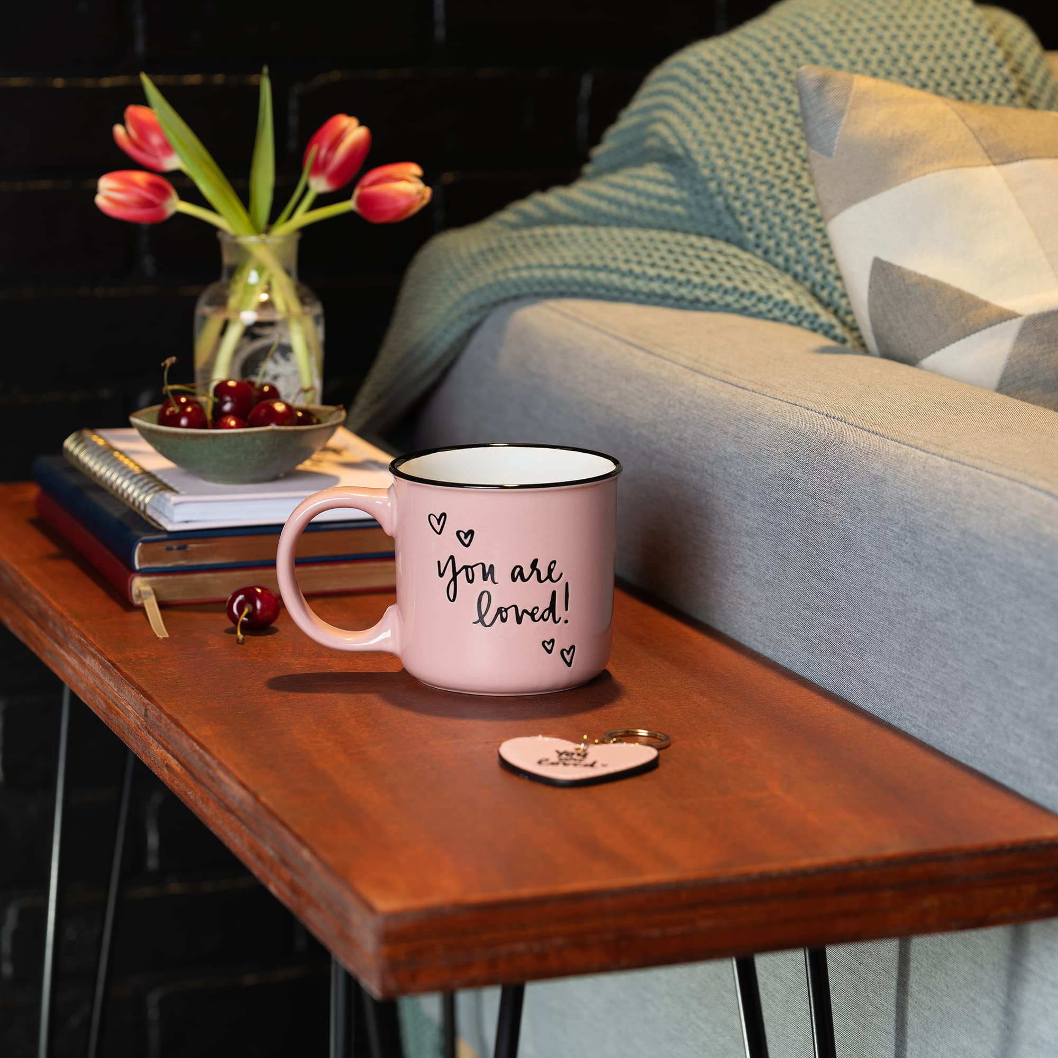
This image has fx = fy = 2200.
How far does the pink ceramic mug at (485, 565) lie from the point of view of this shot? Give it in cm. ~88.0 centimeters
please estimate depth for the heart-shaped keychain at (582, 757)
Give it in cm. ~83.3 centimeters
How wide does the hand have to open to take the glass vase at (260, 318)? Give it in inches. ~2.8 inches
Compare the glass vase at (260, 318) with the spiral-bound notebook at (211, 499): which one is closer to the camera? the spiral-bound notebook
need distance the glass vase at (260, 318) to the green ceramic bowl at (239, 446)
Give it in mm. ~182 millimeters
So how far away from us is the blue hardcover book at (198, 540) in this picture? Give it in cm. ~102.6 centimeters
